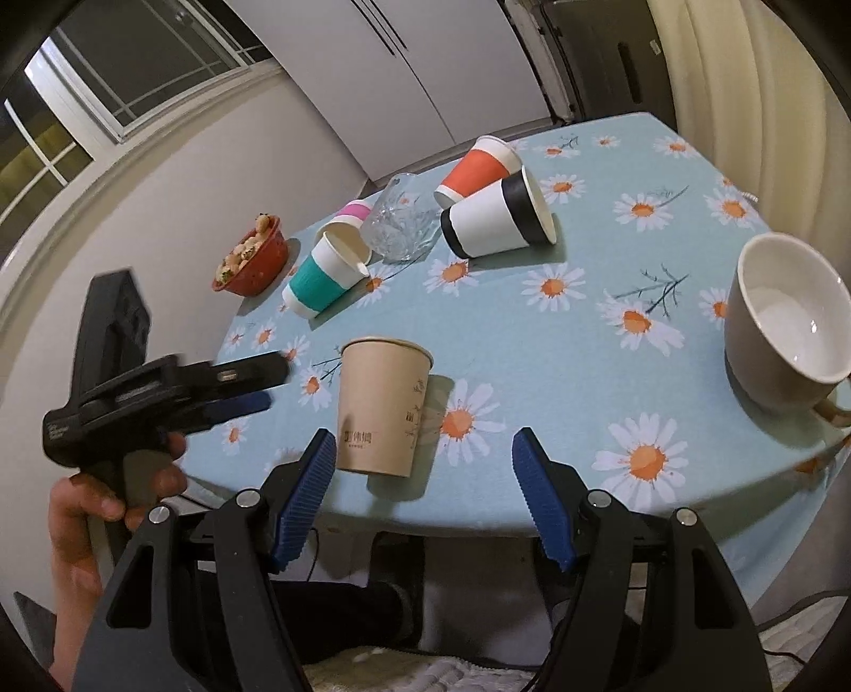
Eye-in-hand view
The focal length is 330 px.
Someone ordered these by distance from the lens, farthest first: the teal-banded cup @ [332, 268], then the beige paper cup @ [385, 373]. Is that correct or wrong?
correct
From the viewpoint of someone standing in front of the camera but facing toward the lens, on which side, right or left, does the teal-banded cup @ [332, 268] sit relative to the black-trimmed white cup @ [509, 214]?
right
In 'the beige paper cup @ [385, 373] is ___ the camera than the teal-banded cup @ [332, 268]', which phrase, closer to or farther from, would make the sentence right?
closer to
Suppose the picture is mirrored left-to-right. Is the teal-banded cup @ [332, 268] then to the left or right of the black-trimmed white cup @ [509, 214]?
right
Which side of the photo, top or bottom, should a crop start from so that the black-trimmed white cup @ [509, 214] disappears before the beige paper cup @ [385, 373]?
top
